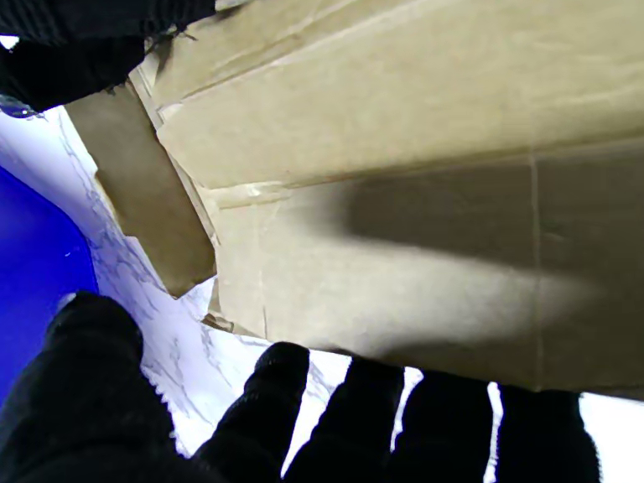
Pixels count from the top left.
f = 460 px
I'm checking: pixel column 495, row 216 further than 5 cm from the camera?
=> Yes
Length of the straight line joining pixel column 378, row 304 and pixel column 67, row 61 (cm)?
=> 12.3
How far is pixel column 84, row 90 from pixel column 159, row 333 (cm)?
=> 19.5
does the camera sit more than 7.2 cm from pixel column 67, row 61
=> Yes
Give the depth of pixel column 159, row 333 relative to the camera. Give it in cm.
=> 30.5
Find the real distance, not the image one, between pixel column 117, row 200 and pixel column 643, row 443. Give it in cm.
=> 19.8
